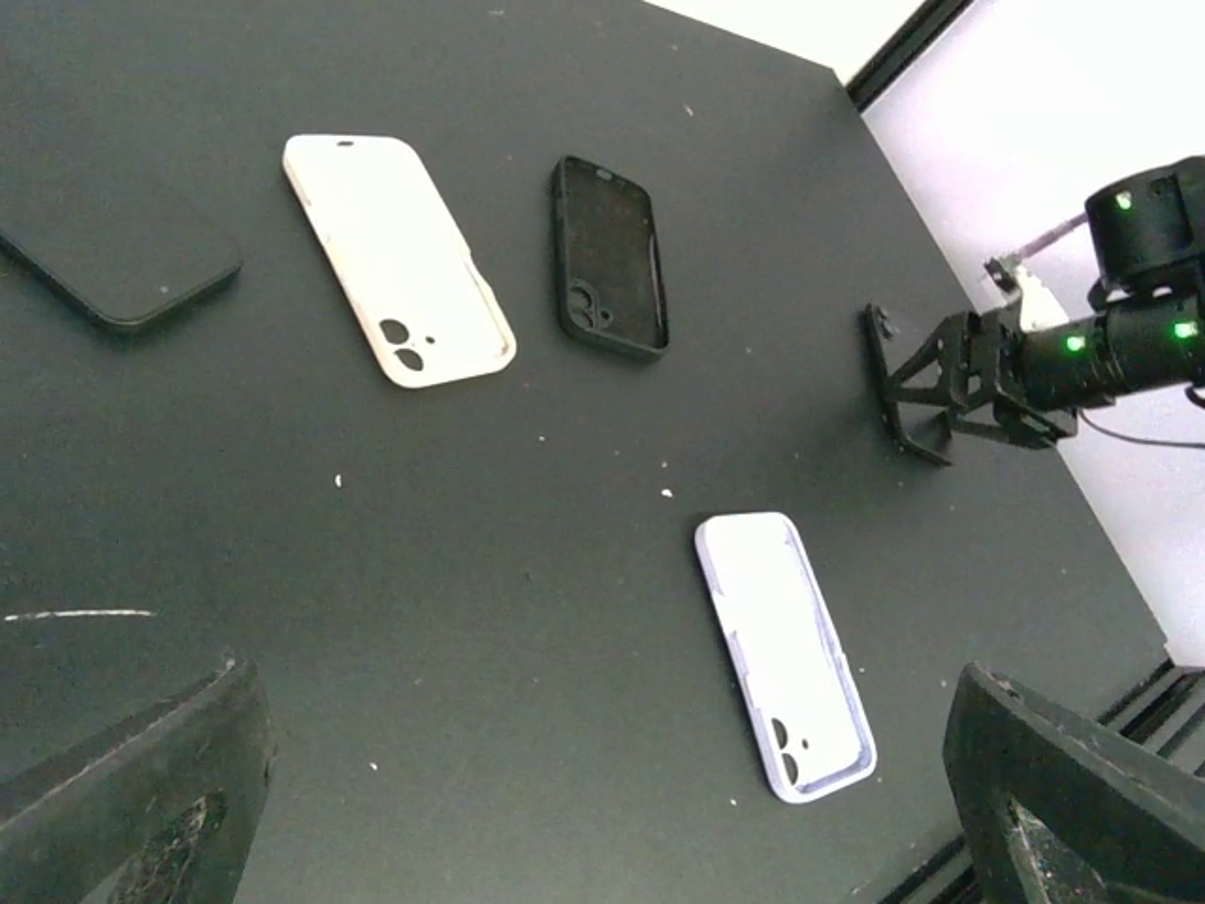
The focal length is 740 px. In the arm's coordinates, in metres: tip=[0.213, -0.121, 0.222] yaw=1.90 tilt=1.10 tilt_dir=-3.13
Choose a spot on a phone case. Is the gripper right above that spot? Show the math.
Phone case: at (428, 315)
Going straight down, the gripper lands at: (285, 840)
Gap right in the picture ≈ 0.014 m
Gap up in the picture ≈ 0.242 m
Picture right, in the arm's axes = (cos(yaw), sin(yaw)) = (cos(1.90), sin(1.90)) = (-0.323, 0.946)
Picture up, in the arm's axes = (-sin(yaw), cos(yaw)) = (-0.946, -0.323)
Move = gap right · picture right + gap up · picture up = 0.014 · (-0.323, 0.946) + 0.242 · (-0.946, -0.323) = (-0.233, -0.065) m
New position = tip + move = (0.213, -0.121) + (-0.233, -0.065) = (-0.020, -0.186) m
Length of the move = √((-0.233)² + (-0.065)²) = 0.242 m
Lined up (within 0.02 m)? 0.242 ≥ 0.02, so no
